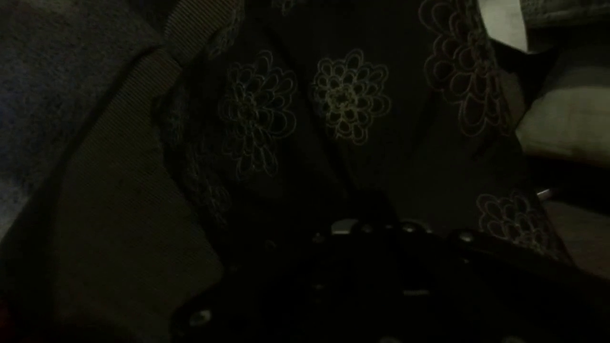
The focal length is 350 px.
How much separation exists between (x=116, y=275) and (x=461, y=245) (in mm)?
615

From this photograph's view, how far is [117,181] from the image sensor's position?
559 millimetres

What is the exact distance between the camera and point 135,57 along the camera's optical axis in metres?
0.546

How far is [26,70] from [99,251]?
737 millimetres

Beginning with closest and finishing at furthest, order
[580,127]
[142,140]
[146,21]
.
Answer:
[580,127]
[142,140]
[146,21]

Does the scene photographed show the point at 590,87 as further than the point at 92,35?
No

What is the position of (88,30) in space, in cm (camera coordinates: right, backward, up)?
(-59.7, -95.8, 39.2)

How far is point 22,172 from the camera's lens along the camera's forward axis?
40.35 inches

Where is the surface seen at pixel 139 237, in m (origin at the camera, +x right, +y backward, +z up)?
(-0.273, -0.572, -0.104)

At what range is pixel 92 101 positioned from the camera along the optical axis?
3.220ft

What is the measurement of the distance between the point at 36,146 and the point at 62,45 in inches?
11.75

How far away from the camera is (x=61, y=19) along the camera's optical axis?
3.155 feet

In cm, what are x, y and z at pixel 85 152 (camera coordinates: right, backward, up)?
(-35.5, -56.1, 3.4)

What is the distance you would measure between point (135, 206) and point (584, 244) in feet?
2.007

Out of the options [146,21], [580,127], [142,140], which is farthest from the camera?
[146,21]

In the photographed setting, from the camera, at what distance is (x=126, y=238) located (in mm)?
574

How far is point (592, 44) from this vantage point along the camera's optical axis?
43.2 centimetres

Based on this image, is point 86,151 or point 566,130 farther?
point 86,151

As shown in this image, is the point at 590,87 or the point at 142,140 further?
the point at 142,140

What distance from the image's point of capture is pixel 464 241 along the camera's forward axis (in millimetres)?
118

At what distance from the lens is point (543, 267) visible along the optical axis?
0.104 metres

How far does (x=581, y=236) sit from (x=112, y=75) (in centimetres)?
108.1

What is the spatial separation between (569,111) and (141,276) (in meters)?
0.664
